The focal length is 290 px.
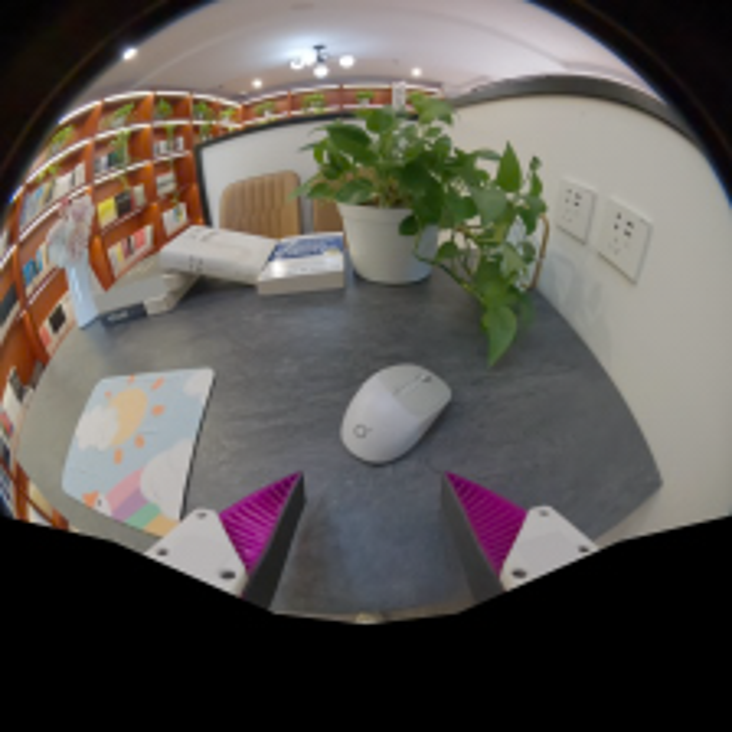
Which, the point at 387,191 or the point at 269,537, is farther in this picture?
the point at 387,191

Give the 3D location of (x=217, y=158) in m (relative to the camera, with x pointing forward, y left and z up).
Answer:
(1.013, 0.771, 1.066)

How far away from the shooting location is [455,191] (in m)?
0.262

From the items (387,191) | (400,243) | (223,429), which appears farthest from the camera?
(400,243)

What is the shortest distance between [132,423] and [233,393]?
0.476ft

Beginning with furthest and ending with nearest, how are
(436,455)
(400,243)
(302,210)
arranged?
(302,210), (400,243), (436,455)

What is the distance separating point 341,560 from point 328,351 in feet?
0.732

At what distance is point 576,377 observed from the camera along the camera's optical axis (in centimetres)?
28.0

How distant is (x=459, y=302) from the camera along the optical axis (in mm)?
400

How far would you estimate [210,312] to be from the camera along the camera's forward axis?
407 mm

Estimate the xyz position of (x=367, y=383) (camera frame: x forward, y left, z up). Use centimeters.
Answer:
(23.7, -0.1, -1.6)

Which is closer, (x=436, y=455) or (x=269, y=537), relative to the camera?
(x=269, y=537)

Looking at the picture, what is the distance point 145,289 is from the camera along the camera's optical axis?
0.402 m

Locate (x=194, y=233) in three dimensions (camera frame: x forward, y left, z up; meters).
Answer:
(0.452, 0.347, 0.265)

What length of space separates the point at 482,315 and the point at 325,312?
0.219 meters

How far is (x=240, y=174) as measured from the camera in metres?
1.102

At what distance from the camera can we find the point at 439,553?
16.4 cm

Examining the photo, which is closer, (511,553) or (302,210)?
(511,553)

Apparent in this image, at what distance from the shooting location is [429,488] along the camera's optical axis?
8.01 inches

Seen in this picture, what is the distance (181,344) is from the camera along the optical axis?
0.348 m

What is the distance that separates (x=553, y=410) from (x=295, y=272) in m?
0.397

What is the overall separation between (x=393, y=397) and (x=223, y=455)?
0.161 meters

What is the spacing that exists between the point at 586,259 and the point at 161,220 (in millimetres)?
2827
